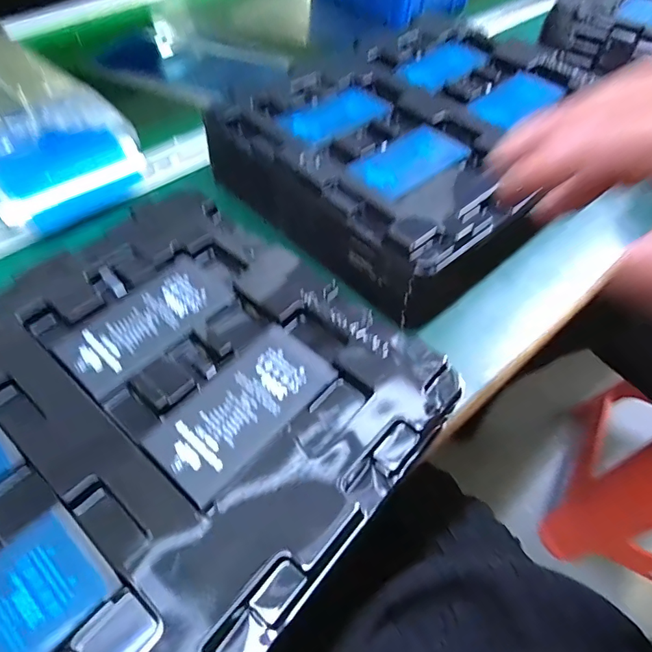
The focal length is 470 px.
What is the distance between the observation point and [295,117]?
13.58 inches

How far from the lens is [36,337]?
236mm

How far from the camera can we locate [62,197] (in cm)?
33.5

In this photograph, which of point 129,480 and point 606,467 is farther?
point 606,467

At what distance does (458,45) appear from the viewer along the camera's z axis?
0.422 m

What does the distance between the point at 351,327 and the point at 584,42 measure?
1.354 feet

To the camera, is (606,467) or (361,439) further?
(606,467)

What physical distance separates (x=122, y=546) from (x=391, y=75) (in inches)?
14.93

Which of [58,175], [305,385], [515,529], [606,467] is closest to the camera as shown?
[305,385]

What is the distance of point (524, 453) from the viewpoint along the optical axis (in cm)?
96.6

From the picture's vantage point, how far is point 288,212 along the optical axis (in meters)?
0.333

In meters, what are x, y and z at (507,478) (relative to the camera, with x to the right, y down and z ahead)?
(0.383, 0.321, 0.992)

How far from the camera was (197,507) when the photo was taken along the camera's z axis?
0.192 m

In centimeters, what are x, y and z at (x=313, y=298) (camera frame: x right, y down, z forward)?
(-0.7, -1.5, 25.1)

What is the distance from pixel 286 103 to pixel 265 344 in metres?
0.208

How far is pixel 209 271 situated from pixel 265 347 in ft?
0.200

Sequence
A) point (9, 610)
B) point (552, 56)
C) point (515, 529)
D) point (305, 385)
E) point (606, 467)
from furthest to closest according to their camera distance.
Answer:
point (515, 529) > point (606, 467) > point (552, 56) > point (305, 385) > point (9, 610)

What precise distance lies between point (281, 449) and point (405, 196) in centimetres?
16.8

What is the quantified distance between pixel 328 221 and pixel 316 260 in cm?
4.3

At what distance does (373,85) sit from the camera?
14.99 inches

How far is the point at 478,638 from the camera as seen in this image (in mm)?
355

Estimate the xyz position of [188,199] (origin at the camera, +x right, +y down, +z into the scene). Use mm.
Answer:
(-84, -78, 288)

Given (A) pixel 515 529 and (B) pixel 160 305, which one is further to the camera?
(A) pixel 515 529
